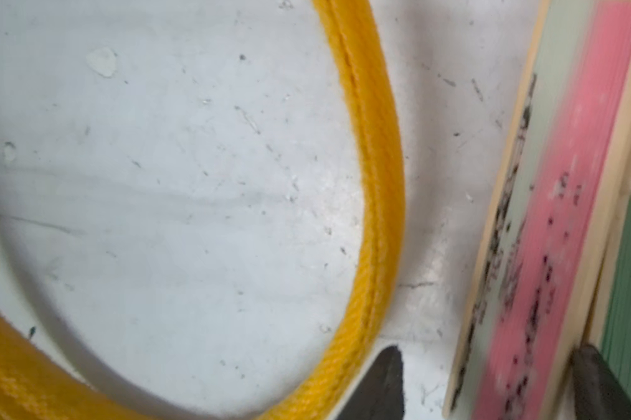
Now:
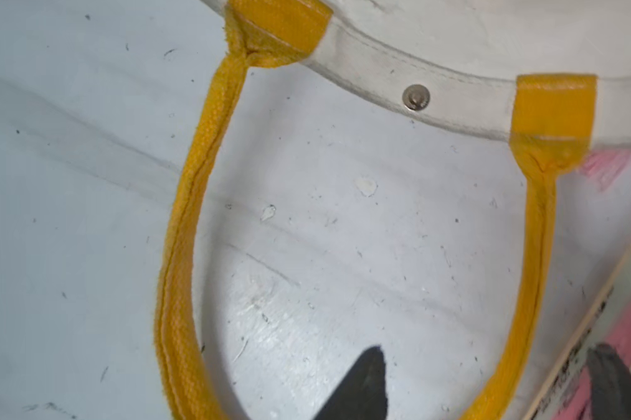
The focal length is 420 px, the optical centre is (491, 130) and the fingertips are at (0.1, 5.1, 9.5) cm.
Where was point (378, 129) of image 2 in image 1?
out of view
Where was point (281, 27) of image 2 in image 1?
out of view
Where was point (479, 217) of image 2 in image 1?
[272, 35]
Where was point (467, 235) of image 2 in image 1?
[265, 73]
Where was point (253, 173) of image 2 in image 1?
out of view
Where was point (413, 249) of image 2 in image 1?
[199, 127]
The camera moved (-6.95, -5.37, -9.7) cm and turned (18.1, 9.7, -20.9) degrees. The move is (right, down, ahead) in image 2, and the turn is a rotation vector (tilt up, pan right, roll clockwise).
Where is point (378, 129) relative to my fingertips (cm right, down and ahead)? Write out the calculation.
In image 1: out of view, so can't triangulate
Estimated depth ≈ 21.9 cm
Right of the camera = (x − centre x) × depth / focal length = (378 − 491) × 21.9 / 420 = -5.9 cm
Down from the camera = (y − centre y) × depth / focal length = (129 − 130) × 21.9 / 420 = -0.1 cm
Offset = (right, down, depth) − fingertips = (-5.9, -0.1, 21.9) − (0.1, 5.1, 9.5) = (-6.0, -5.2, 12.4) cm
Is that point where the fingertips would close? no
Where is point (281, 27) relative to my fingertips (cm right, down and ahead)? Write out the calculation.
In image 1: out of view, so can't triangulate
Estimated depth ≈ 18.4 cm
Right of the camera ≈ -9.2 cm
Down from the camera ≈ -4.2 cm
Offset = (right, down, depth) − fingertips = (-9.2, -4.2, 18.4) − (0.1, 5.1, 9.5) = (-9.3, -9.3, 8.9) cm
Is that point where the fingertips would close? no
